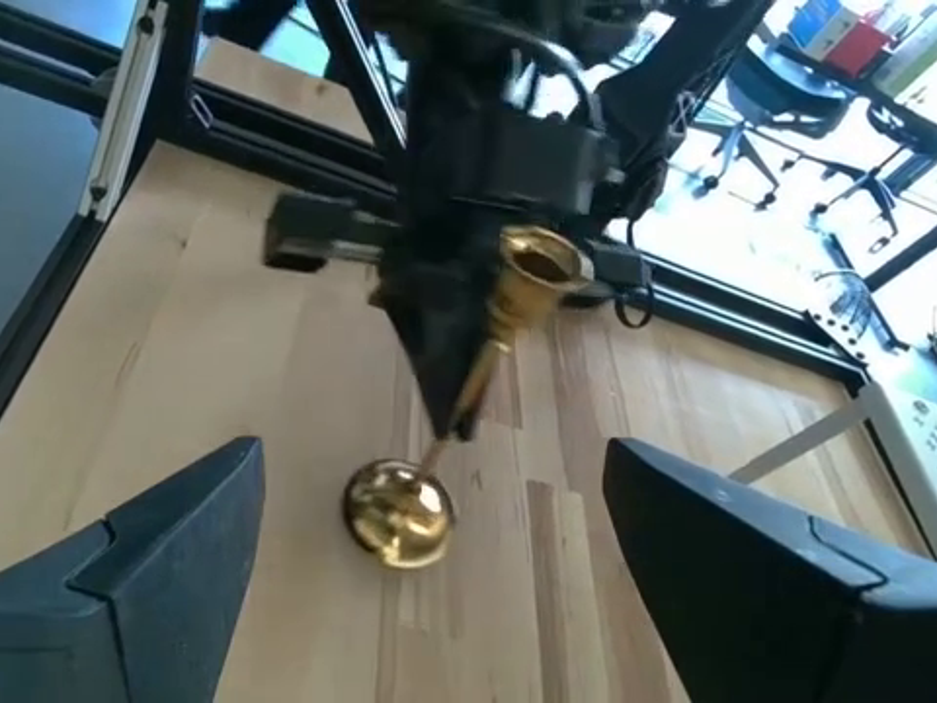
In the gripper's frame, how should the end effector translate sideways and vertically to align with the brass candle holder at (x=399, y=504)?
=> Go 5 mm to the left and 158 mm down.
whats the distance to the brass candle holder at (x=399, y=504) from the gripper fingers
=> My estimate: 273 mm.
